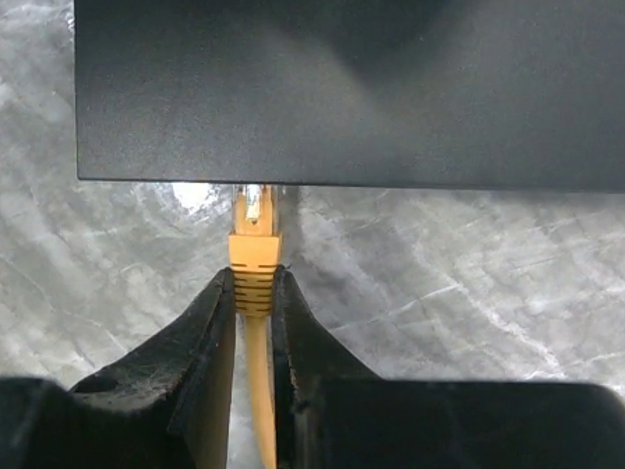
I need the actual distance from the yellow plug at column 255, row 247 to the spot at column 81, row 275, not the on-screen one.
2.3 inches
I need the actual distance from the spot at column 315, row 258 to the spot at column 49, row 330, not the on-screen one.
3.3 inches
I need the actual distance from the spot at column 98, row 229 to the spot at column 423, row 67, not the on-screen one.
4.0 inches
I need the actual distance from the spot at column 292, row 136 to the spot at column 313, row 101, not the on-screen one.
0.4 inches
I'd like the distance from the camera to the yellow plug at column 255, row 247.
5.6 inches
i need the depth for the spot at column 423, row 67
4.7 inches
